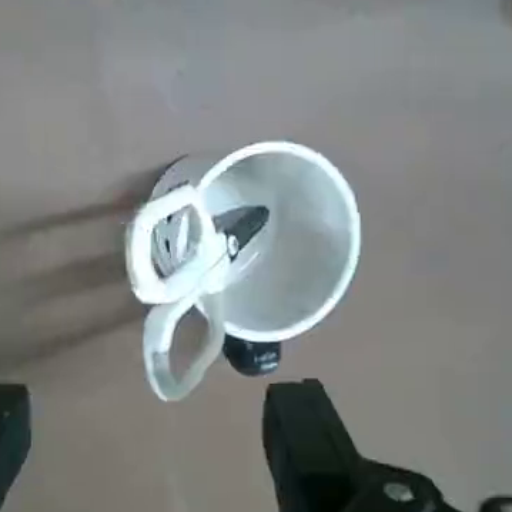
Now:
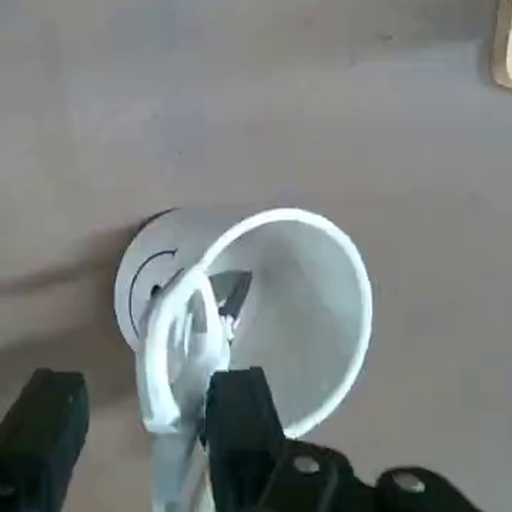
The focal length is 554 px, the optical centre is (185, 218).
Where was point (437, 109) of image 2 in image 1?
[454, 54]
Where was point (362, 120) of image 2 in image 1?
[375, 68]
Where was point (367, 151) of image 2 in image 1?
[380, 98]
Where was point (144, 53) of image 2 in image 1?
[163, 16]
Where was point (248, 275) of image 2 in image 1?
[263, 211]
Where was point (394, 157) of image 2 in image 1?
[409, 102]
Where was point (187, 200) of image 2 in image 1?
[206, 145]
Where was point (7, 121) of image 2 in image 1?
[47, 80]
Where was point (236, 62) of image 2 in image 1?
[247, 19]
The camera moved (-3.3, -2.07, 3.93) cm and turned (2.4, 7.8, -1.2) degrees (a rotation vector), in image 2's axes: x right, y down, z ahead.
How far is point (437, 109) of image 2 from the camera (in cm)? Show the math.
Same point in image 1: (454, 54)
Lens distortion: small
With the camera's turn undone = (454, 54) rotated by (-2.4, -7.8, 1.2) degrees = (367, 92)
Parallax in x = 367 − 437 = -70 px
Pixels from centre = 367 − 185 = 182 px
Depth = (focal length × move right − pixels from centre × move ahead) ÷ parallax = (554 × (-3.3) − 182 × 3.93) ÷ (-70) = (-1828.2 − 715.26) ÷ (-70) = -2543.46 ÷ (-70) = 36.3 cm
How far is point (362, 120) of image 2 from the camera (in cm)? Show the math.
Same point in image 1: (375, 68)
Lens distortion: small
With the camera's turn undone = (375, 68) rotated by (-2.4, -7.8, 1.2) degrees = (295, 101)
Parallax in x = 295 − 362 = -67 px
Pixels from centre = 295 − 185 = 110 px
Depth = (focal length × move right − pixels from centre × move ahead) ÷ parallax = (554 × (-3.3) − 110 × 3.93) ÷ (-67) = (-1828.2 − 432.3) ÷ (-67) = -2260.5 ÷ (-67) = 33.7 cm
